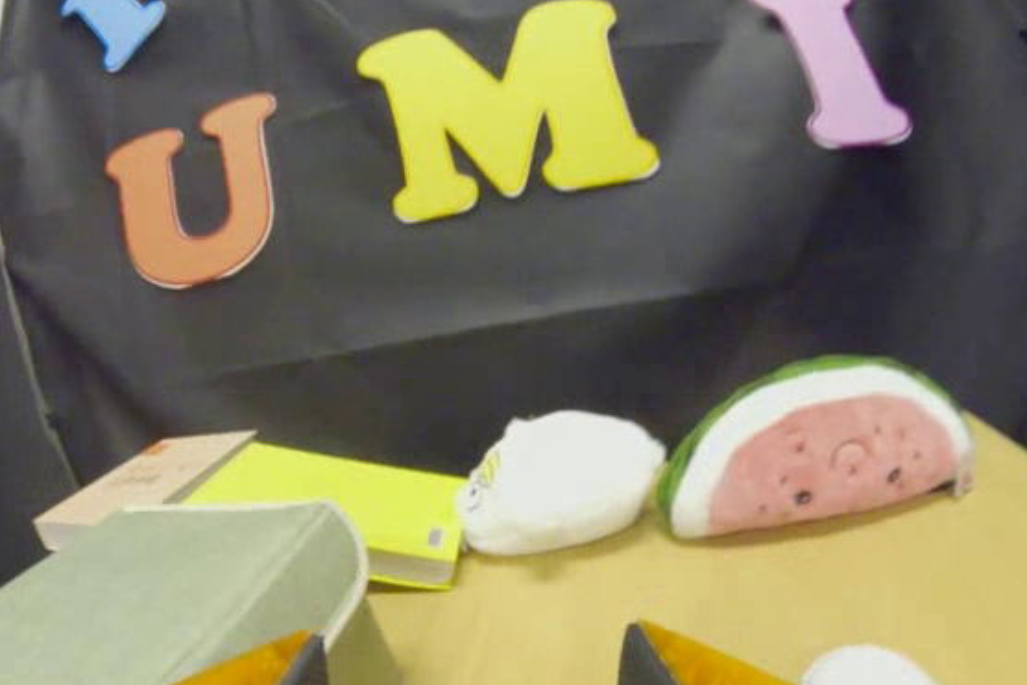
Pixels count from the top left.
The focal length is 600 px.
Q: If the white shoe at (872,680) and the white plush toy were packed into a tray keeping their left-to-right order from the photo, which end would the white shoe go in, left or right?
A: right
Q: A cursor meant for the white shoe was placed on the white plush toy by mistake. Which direction, as seen in this photo, corrects it: right or left?
A: right
Q: A rope from the camera is just long enough to reach the white plush toy. Would it reach the white shoe too?
A: yes
